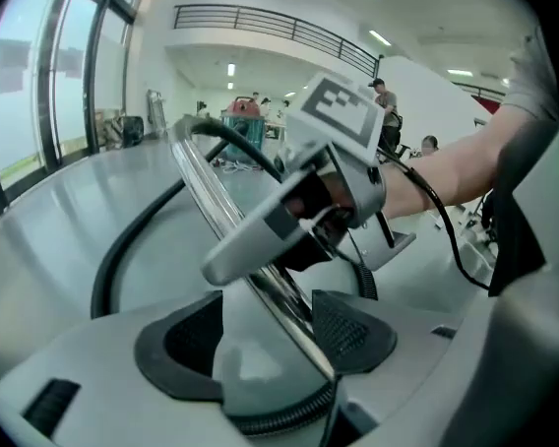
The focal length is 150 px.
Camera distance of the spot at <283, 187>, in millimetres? Roughly 104 millimetres.
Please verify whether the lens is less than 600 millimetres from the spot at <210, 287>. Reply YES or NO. YES
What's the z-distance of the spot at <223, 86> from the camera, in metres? 4.976 metres or so.
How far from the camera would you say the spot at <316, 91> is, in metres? Roughly 0.101 metres.
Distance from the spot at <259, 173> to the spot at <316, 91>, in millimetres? The distance is about 850 millimetres.
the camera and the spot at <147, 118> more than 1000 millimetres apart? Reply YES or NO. YES
